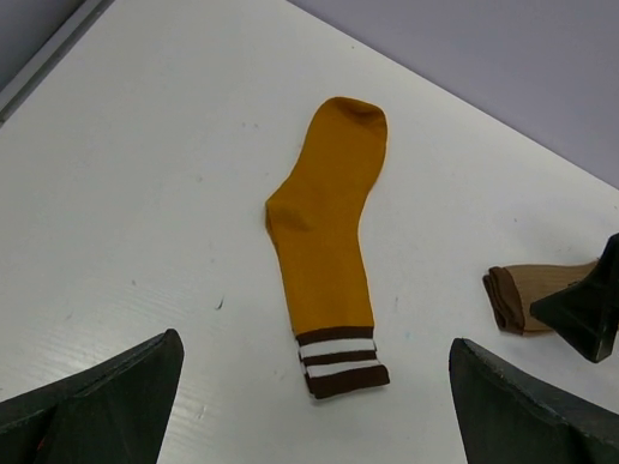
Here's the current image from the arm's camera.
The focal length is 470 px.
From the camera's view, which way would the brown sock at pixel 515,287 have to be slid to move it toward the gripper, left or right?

left

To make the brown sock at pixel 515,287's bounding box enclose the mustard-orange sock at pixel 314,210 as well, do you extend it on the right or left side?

left

